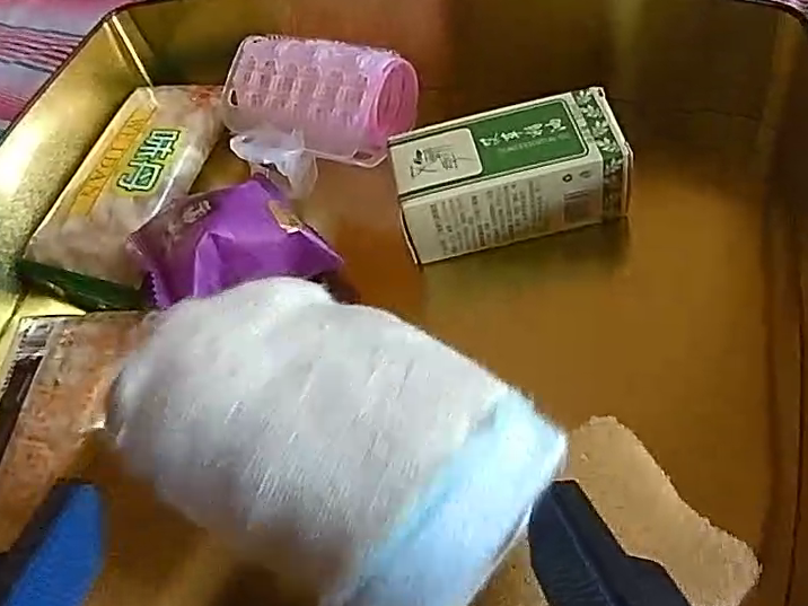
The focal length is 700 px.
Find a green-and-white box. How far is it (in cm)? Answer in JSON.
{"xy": [527, 169], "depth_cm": 18.8}
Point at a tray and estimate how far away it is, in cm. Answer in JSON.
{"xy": [721, 322], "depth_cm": 17.7}
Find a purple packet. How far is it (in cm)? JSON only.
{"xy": [233, 236], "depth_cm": 20.0}
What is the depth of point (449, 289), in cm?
21.0
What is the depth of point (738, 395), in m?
0.16
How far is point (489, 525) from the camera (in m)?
0.10
